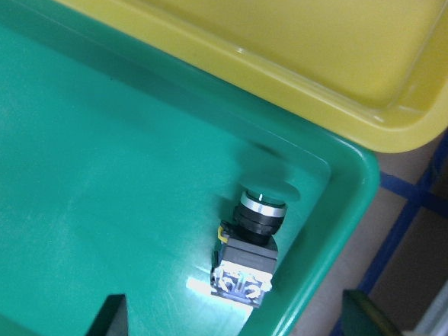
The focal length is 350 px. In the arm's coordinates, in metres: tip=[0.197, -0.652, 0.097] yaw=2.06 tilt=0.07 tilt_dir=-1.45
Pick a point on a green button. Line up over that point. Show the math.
Green button: pixel (254, 244)
Where the gripper would land: (231, 259)
Gap right in the image ≈ 0.015 m
Gap up in the image ≈ 0.009 m
Image right, in the arm's axes = (cos(yaw), sin(yaw)) = (cos(2.06), sin(2.06)) = (-0.470, 0.883)
Image up, in the arm's axes = (-sin(yaw), cos(yaw)) = (-0.883, -0.470)
Move = gap right * image right + gap up * image up = 0.015 * (-0.470, 0.883) + 0.009 * (-0.883, -0.470) = (-0.015, 0.009) m
Target = tip + move = (0.197, -0.652) + (-0.015, 0.009) = (0.182, -0.643) m
Distance to move = sqrt((-0.015)^2 + 0.009^2) = 0.017 m
Lined up to begin with (within 0.02 m)? 0.017 < 0.02, so yes
